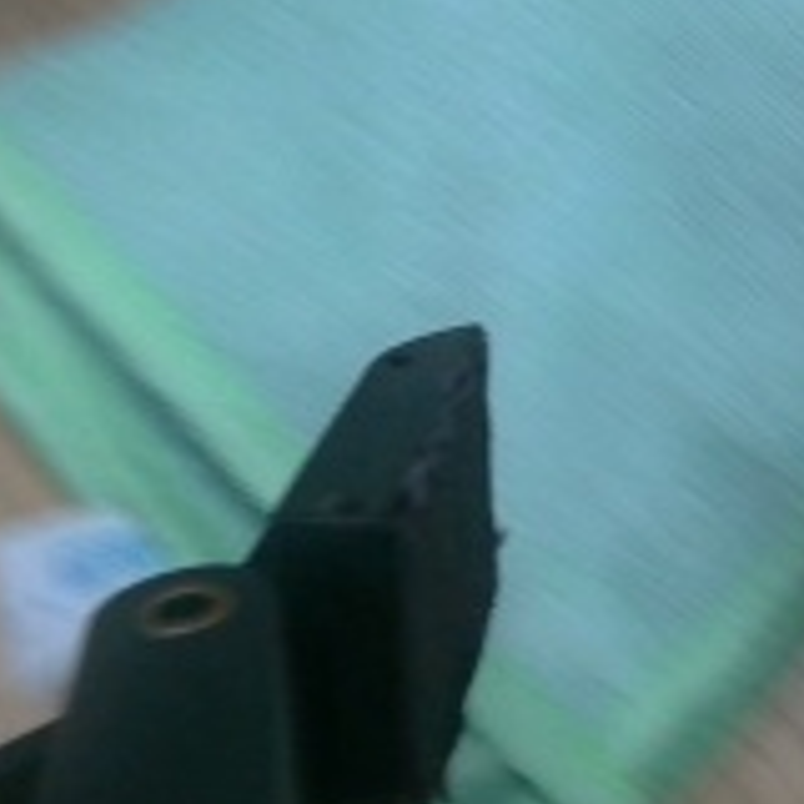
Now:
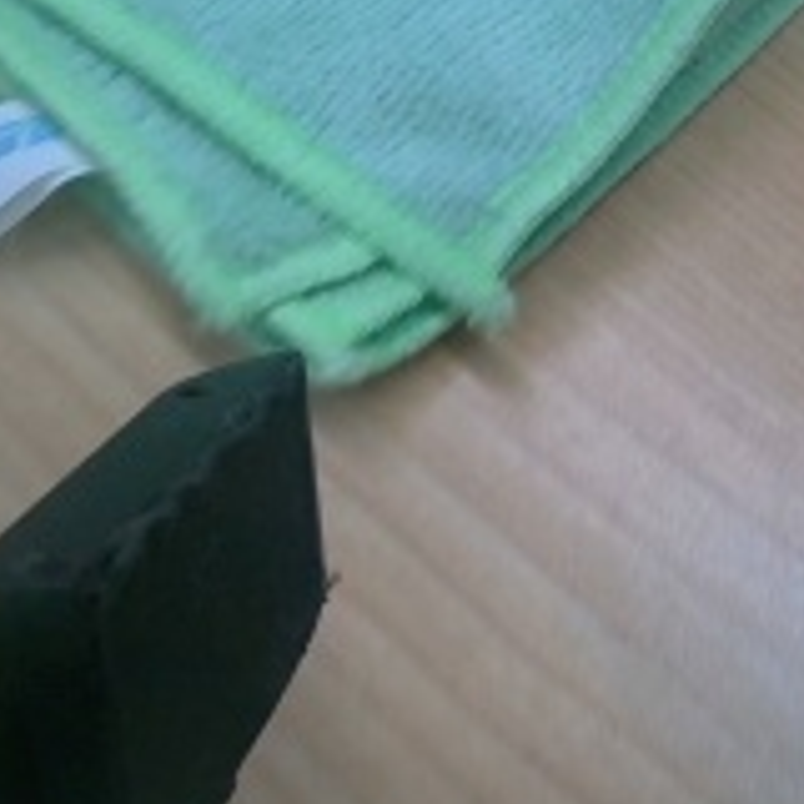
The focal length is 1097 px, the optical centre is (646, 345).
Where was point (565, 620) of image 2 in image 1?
out of view
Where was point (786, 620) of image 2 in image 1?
out of view
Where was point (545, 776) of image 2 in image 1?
out of view
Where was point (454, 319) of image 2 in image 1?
moved
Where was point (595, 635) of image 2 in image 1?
out of view
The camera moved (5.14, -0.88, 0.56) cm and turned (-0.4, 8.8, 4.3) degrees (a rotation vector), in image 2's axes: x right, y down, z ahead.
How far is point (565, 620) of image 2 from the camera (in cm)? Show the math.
Same point in image 1: out of view, so can't triangulate
Estimated depth ≈ 13.6 cm
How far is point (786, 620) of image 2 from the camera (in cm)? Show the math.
Same point in image 1: out of view, so can't triangulate
Estimated depth ≈ 13.5 cm
